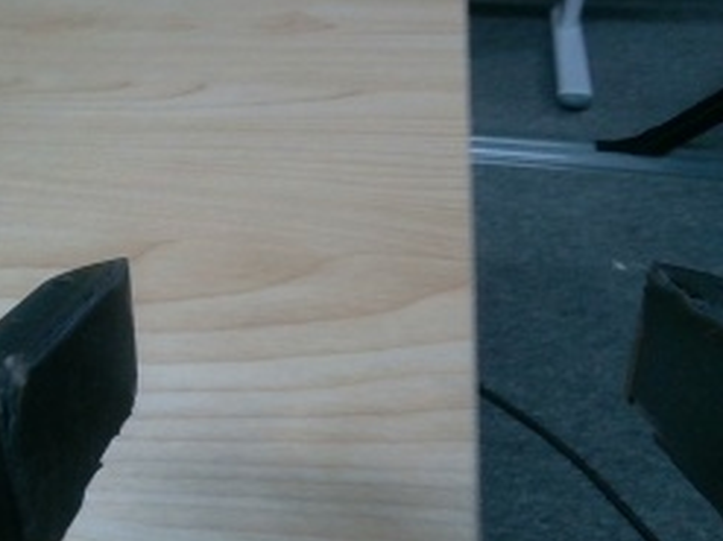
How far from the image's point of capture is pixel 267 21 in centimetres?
30.8

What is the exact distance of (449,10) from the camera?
0.32m

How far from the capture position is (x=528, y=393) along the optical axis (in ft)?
2.90

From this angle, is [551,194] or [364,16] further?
[551,194]

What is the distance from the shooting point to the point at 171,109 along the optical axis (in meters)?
0.25

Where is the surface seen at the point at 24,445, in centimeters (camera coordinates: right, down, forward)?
(-3.5, 1.8, 6.3)

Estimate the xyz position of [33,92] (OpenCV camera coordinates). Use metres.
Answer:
(-0.140, -0.076, 0.261)

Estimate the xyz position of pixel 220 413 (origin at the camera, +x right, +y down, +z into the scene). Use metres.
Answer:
(-0.033, 0.034, 0.149)

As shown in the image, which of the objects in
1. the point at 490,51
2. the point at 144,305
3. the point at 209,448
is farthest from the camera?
the point at 490,51

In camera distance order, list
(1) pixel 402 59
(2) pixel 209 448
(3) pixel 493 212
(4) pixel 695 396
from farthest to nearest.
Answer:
1. (3) pixel 493 212
2. (1) pixel 402 59
3. (2) pixel 209 448
4. (4) pixel 695 396

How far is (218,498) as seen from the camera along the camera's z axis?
0.13 meters

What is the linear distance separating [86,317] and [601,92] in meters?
1.55

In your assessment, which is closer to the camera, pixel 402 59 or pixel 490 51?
pixel 402 59

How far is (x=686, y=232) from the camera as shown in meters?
1.13

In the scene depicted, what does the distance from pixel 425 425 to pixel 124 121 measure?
0.566 feet

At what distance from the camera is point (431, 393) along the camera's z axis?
154 mm

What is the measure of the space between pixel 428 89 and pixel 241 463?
0.17m

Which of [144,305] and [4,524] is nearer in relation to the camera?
[4,524]

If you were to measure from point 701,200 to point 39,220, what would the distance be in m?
1.23

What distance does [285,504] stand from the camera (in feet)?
0.44

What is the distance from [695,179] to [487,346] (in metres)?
0.60

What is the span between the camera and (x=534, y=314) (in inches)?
39.01

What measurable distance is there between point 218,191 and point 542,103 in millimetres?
1342
